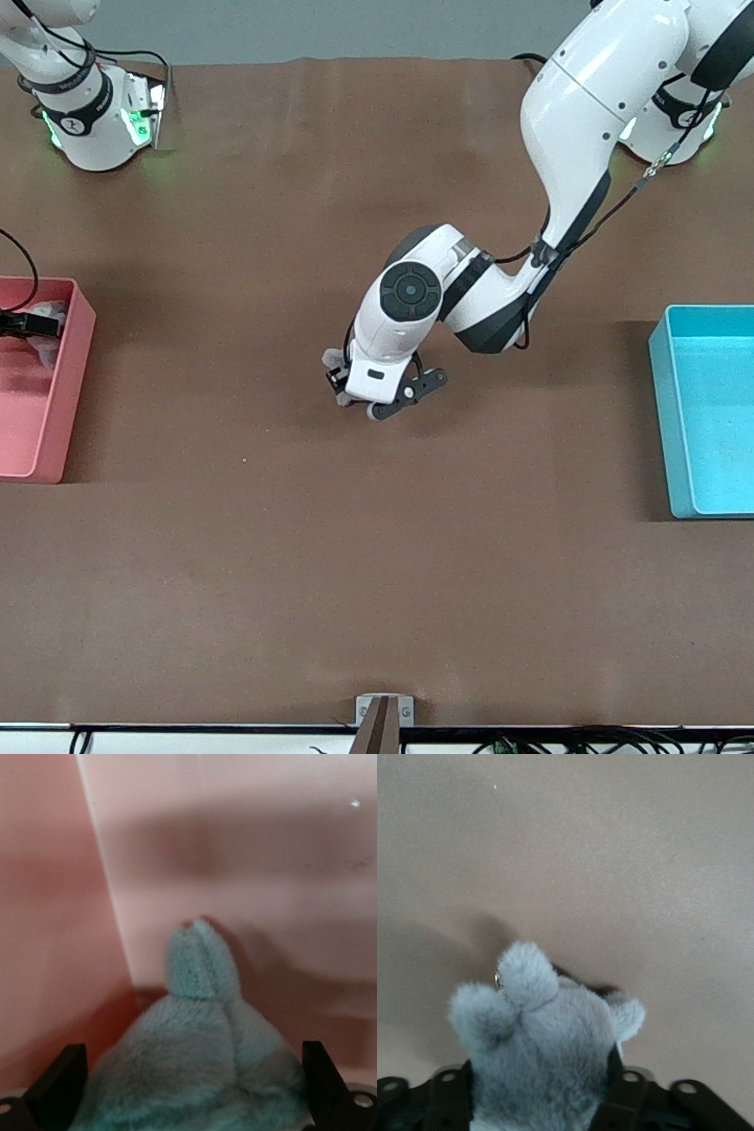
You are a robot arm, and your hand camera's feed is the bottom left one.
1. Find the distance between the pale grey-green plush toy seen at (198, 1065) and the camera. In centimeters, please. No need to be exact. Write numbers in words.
thirteen centimetres
